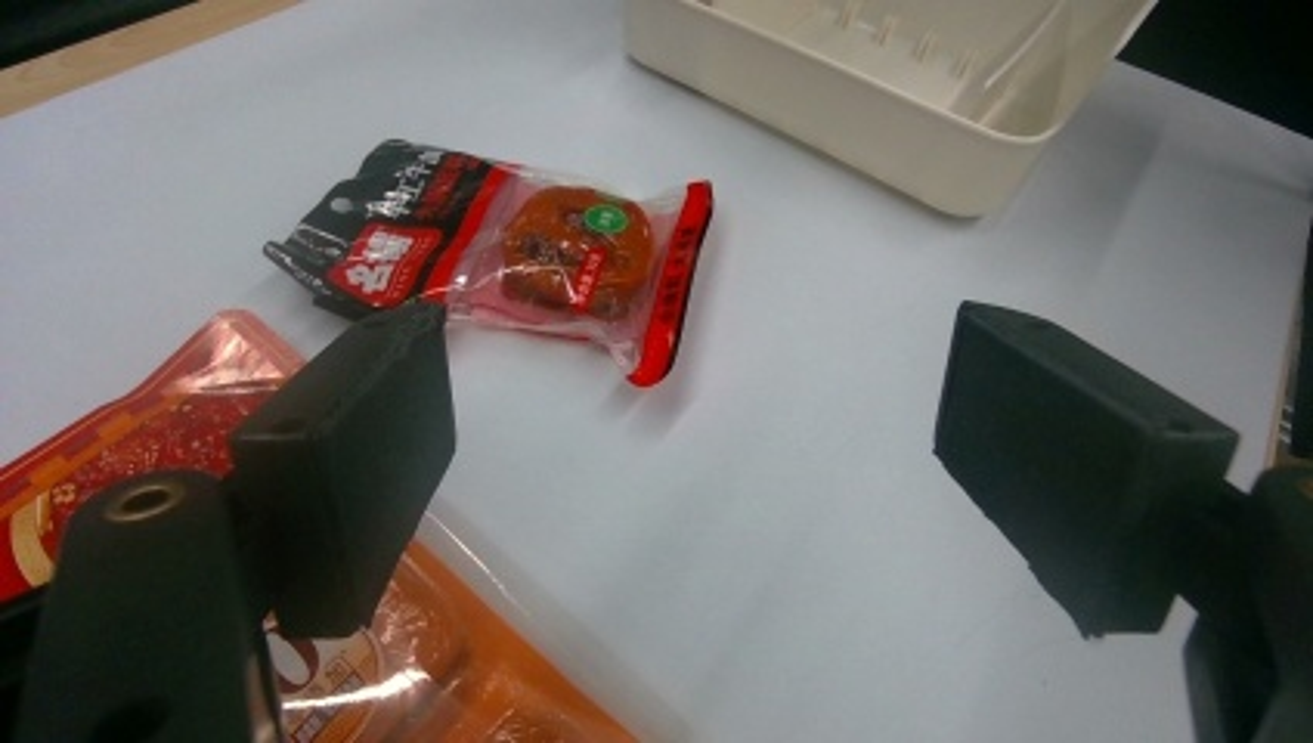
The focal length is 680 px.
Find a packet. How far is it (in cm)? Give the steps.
Pixel: (509, 239)
Endpoints: (320, 201), (688, 288)
Span in pixels = sqrt((688 - 320)^2 + (288 - 201)^2) = 378 px
Actual span ≈ 15.2 cm
Depth = focal length * actual span / span in pixels = 680 * 15.2 / 378 = 27.3 cm
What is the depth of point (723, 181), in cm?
32.0
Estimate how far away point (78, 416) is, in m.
0.217
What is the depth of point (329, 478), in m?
0.070
